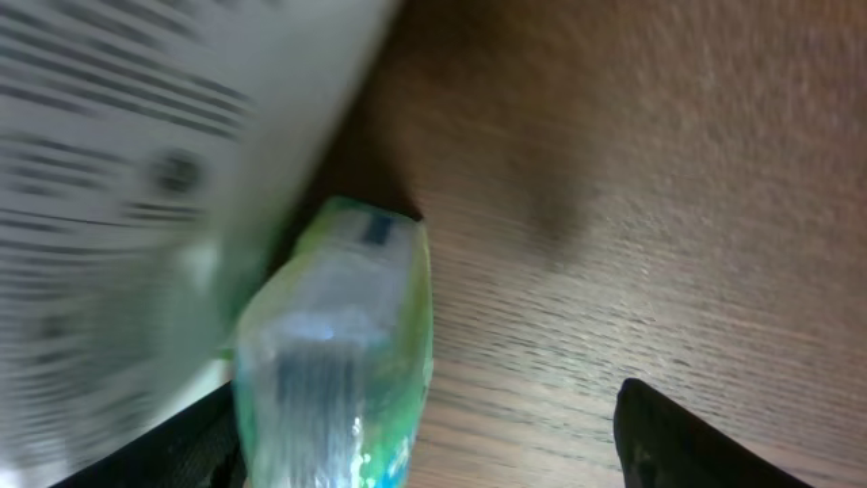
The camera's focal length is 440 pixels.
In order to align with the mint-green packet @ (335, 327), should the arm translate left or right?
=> Left
